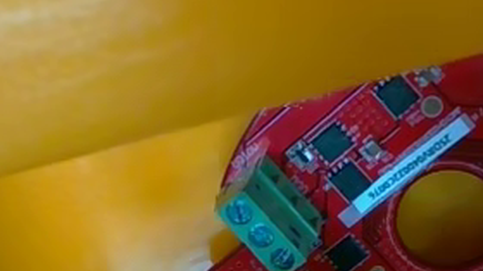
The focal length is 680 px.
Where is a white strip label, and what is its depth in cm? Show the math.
Location: (437, 144)
Edges: (342, 220), (467, 119)
Span in the image = √((467 - 342)² + (220 - 119)²) = 161 px
Actual span ≈ 2.8 cm
Distance from the camera = focal length × actual span / span in the image = 680 × 2.8 / 161 = 11.8 cm
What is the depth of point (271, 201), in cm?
10.9
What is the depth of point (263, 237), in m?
0.107
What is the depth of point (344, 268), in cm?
12.0
